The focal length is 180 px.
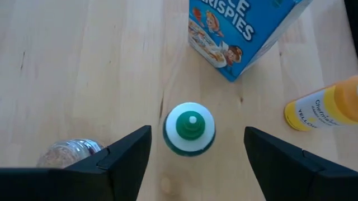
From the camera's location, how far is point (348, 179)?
0.154ft

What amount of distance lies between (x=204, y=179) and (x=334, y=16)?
0.26 m

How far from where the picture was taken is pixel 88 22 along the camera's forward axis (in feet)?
0.73

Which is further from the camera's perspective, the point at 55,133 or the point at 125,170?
the point at 55,133

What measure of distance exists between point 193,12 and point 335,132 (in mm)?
194

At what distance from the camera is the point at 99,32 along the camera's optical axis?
0.717ft

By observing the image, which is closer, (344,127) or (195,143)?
(195,143)

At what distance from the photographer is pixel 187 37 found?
21.8cm

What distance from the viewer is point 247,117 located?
19.6cm

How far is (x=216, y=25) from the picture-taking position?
0.490 feet

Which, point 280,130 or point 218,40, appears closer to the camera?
point 218,40

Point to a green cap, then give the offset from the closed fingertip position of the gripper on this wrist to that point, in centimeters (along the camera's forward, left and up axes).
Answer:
[189, 128], offset (-1.6, 0.6, 0.5)

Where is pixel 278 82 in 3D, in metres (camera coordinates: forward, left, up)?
(0.206, -0.112, 0.023)

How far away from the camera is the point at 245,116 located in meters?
0.20

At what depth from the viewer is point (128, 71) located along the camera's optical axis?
0.680 feet

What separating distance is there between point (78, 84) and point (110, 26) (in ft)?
0.27

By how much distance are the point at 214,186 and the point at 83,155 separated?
0.12m

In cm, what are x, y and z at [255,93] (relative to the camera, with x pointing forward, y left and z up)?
(20.2, -8.4, 0.9)
